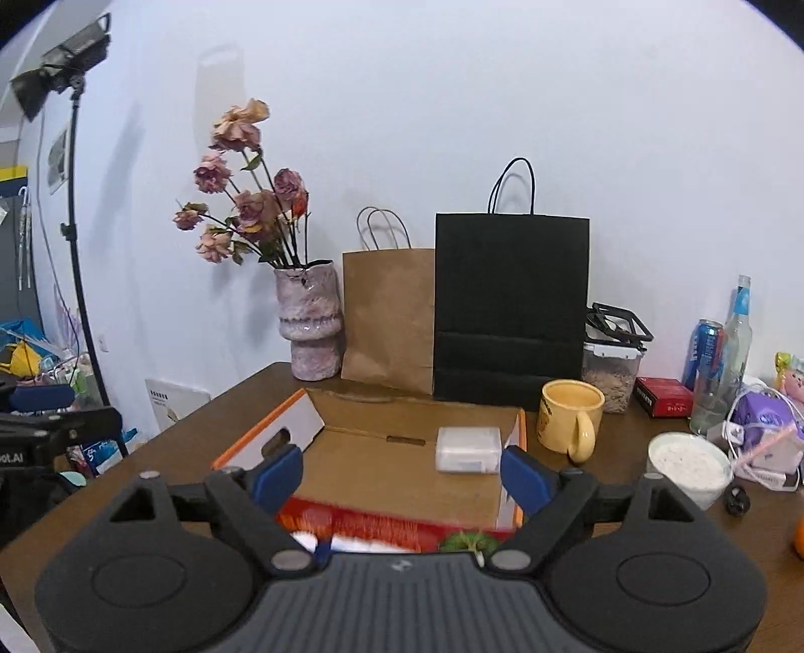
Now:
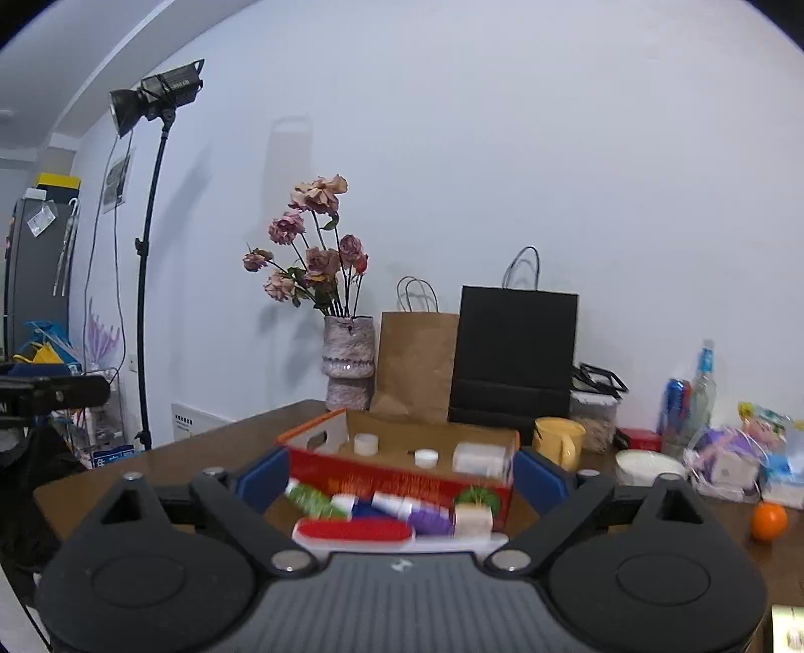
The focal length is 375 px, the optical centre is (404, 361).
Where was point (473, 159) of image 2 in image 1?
[437, 56]
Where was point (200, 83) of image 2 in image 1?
[107, 38]
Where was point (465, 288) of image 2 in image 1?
[439, 216]
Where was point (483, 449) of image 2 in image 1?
[472, 436]
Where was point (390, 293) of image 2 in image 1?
[349, 229]
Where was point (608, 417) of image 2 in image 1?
[629, 370]
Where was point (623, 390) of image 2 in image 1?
[648, 338]
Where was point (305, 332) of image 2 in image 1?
[261, 285]
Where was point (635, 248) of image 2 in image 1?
[654, 158]
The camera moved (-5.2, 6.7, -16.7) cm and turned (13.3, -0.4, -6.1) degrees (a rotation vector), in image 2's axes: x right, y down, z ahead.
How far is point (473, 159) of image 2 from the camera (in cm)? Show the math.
Match in image 1: (437, 56)
Lens distortion: too large to triangulate
Estimated depth ≈ 83.5 cm
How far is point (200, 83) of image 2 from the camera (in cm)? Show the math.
Match in image 1: (107, 38)
Lens distortion: too large to triangulate
Estimated depth ≈ 80.7 cm
